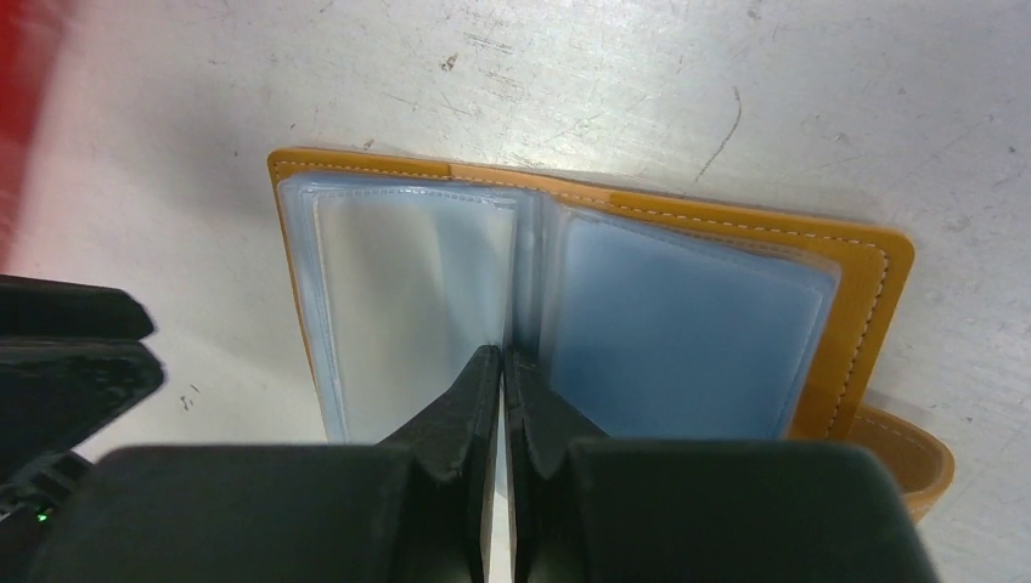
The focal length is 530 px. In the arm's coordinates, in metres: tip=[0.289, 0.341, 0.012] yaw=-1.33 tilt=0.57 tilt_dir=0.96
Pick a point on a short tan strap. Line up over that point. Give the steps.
Short tan strap: pixel (903, 446)
Going straight down, the gripper lands at: (509, 344)
Error right in the picture ≈ 0.098 m
Error up in the picture ≈ 0.001 m
Picture right, in the arm's axes = (cos(yaw), sin(yaw)) = (cos(-1.33), sin(-1.33)) = (0.238, -0.971)
Picture up, in the arm's axes = (-sin(yaw), cos(yaw)) = (0.971, 0.238)
Move = error right × picture right + error up × picture up = 0.098 × (0.238, -0.971) + 0.001 × (0.971, 0.238) = (0.024, -0.095) m
Target = tip + move = (0.289, 0.341) + (0.024, -0.095) = (0.313, 0.246) m
Length of the move = √(0.024² + (-0.095)²) = 0.098 m
Lined up already (within 0.02 m)? 0.098 ≥ 0.02, so no
